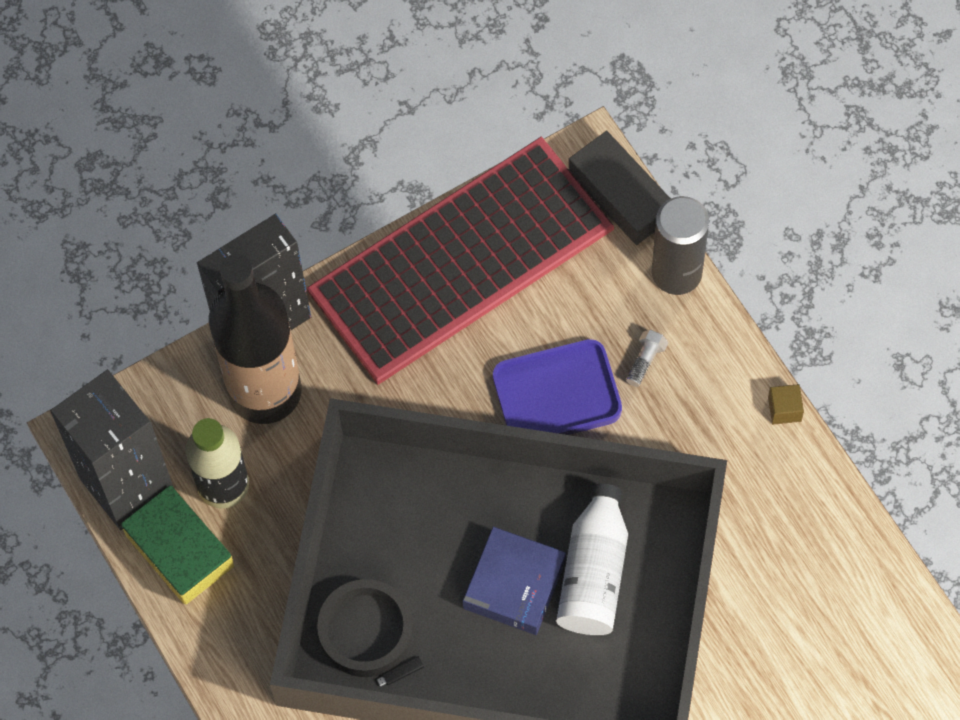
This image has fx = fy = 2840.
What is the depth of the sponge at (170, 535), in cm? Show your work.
Actual size ≈ 10.5 cm
Endpoints: (144, 505), (211, 584)
Apparent size = sqrt((211 - 144)^2 + (584 - 505)^2) = 104 px
Depth = focal length * actual size / apparent size = 2840 * 10.5 / 104 = 286.7 cm
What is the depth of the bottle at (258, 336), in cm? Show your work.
Actual size ≈ 7.3 cm
Endpoints: (215, 347), (289, 329)
Apparent size = sqrt((289 - 215)^2 + (347 - 329)^2) = 76 px
Depth = focal length * actual size / apparent size = 2840 * 7.3 / 76 = 272.8 cm
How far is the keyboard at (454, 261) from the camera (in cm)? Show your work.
Actual size ≈ 30.1 cm
Endpoints: (342, 336), (577, 181)
Apparent size = sqrt((577 - 342)^2 + (336 - 181)^2) = 282 px
Depth = focal length * actual size / apparent size = 2840 * 30.1 / 282 = 303.1 cm
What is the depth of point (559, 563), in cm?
280.7
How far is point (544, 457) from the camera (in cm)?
285.1
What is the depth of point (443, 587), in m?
2.829
